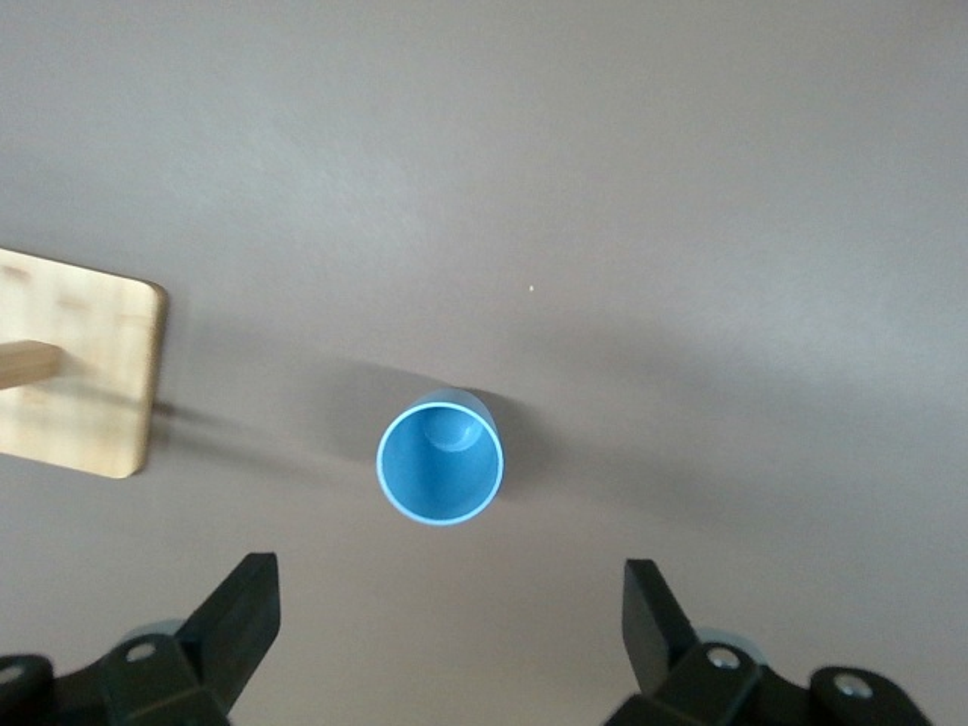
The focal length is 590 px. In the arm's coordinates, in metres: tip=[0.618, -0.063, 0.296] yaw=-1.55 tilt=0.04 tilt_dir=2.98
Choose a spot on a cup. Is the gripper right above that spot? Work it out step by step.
Cup: pixel (439, 454)
Where the gripper would land: (477, 408)
Gap right in the image ≈ -0.032 m
Gap up in the image ≈ -0.042 m
Image right, in the arm's axes = (cos(yaw), sin(yaw)) = (cos(-1.55), sin(-1.55)) = (0.021, -1.000)
Image up, in the arm's axes = (-sin(yaw), cos(yaw)) = (1.000, 0.021)
Move = gap right · image right + gap up · image up = -0.032 · (0.021, -1.000) + (-0.042) · (1.000, 0.021) = (-0.043, 0.031) m
Goal = tip + move = (0.618, -0.063) + (-0.043, 0.031) = (0.575, -0.032) m
Distance to move = √((-0.043)² + 0.031²) = 0.053 m
Lined up (within 0.02 m)? 0.053 ≥ 0.02, so no
